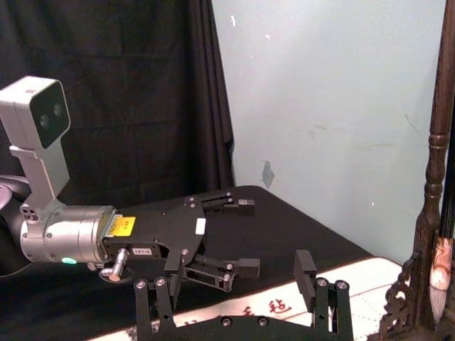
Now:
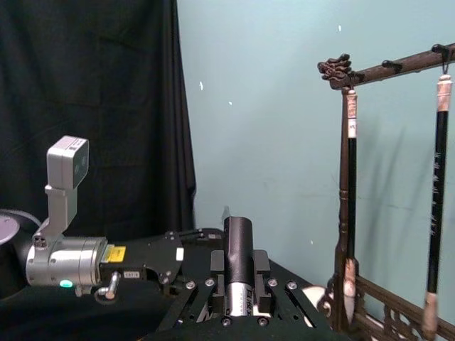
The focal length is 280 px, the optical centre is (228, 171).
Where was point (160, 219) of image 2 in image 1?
[198, 177]
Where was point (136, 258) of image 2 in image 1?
[147, 232]
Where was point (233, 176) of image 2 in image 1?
[274, 127]
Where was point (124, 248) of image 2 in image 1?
[133, 219]
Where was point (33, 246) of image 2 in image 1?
[24, 219]
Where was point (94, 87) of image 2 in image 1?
[113, 34]
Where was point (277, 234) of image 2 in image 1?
[328, 194]
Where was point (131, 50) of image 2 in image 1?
out of view
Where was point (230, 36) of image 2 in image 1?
out of view
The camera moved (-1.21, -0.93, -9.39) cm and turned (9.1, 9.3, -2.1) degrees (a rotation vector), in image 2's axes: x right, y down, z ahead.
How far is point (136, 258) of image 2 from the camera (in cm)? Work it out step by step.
Same point in image 1: (147, 232)
Lens distortion: small
Corrected for the turn = (147, 232) rotated by (-9.1, -9.3, 2.1) degrees = (86, 282)
Disparity in x = 86 - 136 = -50 px
Pixels from centre = 86 - 228 = -142 px
Depth = (focal length * move right - pixels from centre * move ahead) / disparity = (280 * (-1.21) - (-142) * (-9.39)) / (-50) = (-338.8 - 1333.38) / (-50) = -1672.18 / (-50) = 33.4 cm
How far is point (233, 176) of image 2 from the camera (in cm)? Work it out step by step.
Same point in image 1: (274, 127)
Lens distortion: small
Corrected for the turn = (274, 127) rotated by (-9.1, -9.3, 2.1) degrees = (229, 173)
Disparity in x = 229 - 233 = -4 px, too small to triangulate
Depth: about 73.6 cm
